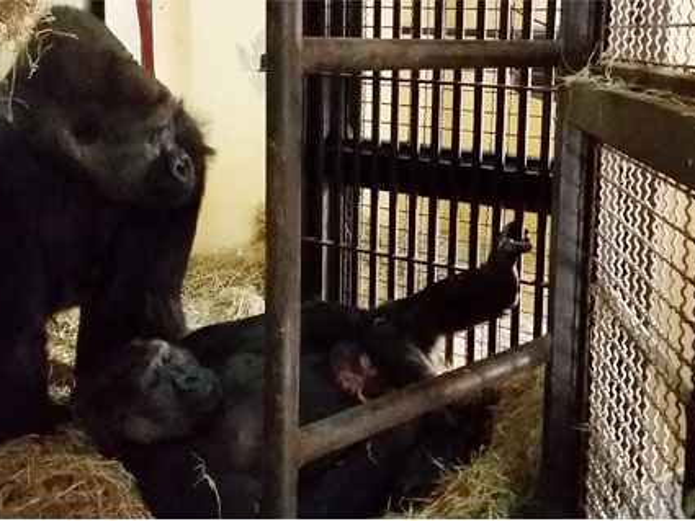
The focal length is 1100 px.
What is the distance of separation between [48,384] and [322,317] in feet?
2.22

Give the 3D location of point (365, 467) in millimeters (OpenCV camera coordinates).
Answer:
(33, 377, 1993)

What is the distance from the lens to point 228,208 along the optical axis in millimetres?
3589

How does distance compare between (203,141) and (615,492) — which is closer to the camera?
(615,492)

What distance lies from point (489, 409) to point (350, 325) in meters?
0.33

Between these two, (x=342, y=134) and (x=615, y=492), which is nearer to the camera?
(x=615, y=492)

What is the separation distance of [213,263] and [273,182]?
7.48 feet

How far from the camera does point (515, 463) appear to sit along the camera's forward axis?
1.96m

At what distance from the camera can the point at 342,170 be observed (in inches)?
112

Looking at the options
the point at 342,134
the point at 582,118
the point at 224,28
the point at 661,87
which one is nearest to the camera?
the point at 661,87

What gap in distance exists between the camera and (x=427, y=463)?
204 cm

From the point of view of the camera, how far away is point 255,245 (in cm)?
359

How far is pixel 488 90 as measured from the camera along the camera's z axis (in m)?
2.85

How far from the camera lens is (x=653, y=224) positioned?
4.83ft

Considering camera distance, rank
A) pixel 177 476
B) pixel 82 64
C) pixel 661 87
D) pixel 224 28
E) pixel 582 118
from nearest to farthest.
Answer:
pixel 661 87
pixel 582 118
pixel 177 476
pixel 82 64
pixel 224 28

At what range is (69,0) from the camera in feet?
9.42

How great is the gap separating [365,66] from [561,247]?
49 centimetres

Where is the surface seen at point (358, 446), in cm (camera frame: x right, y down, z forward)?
(2, 34, 202)

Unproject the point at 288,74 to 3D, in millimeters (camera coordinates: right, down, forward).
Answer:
(-68, -216, 1269)

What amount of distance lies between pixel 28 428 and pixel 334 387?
2.12 ft

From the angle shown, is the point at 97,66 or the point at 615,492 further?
the point at 97,66

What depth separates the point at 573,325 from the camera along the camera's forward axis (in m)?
1.71

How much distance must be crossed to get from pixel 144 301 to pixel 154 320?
0.05 meters
